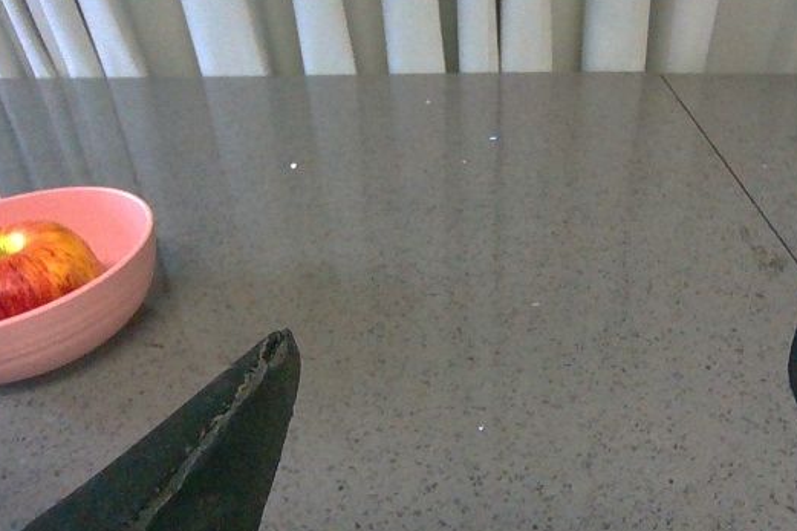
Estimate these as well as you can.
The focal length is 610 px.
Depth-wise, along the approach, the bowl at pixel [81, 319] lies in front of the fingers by 143 millimeters.
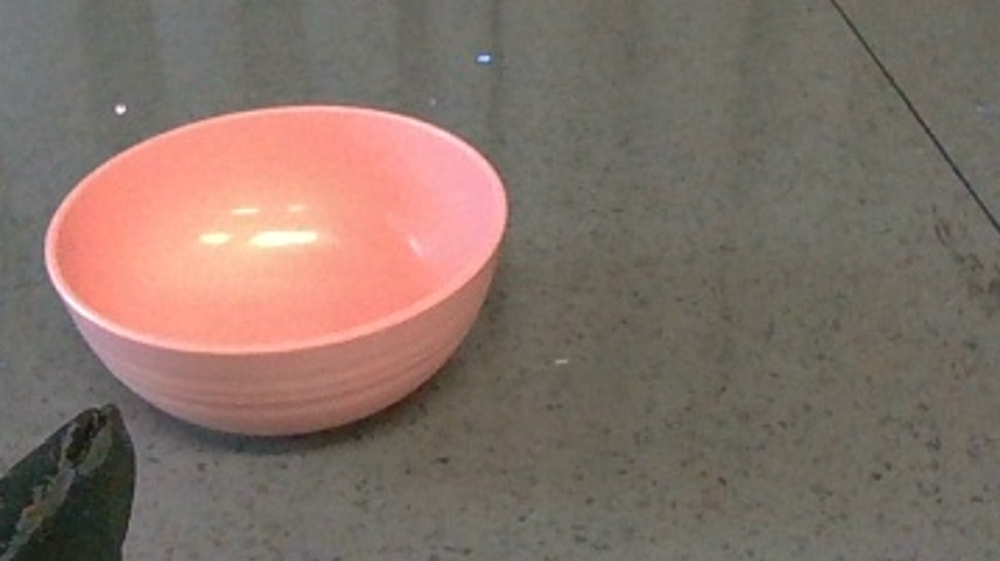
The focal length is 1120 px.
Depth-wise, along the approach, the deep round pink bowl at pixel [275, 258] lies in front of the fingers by 247 millimeters.
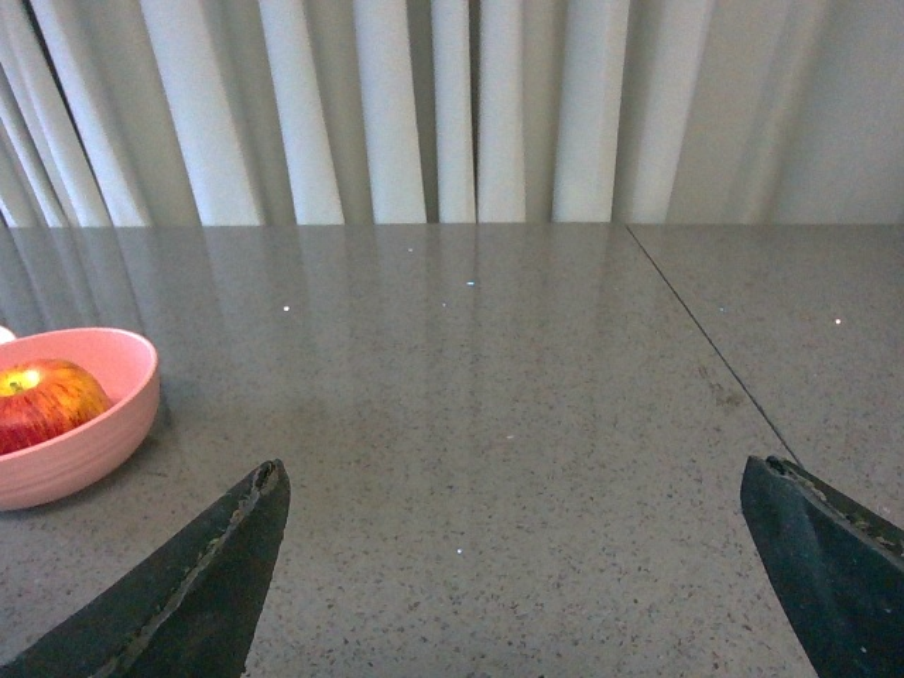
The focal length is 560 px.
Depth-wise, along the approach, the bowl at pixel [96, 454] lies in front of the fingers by 145 millimeters.
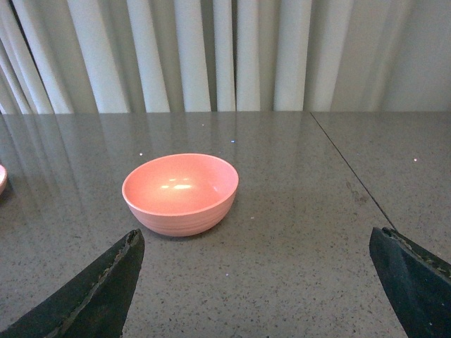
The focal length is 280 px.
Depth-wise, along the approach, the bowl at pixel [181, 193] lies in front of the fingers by 245 millimeters.
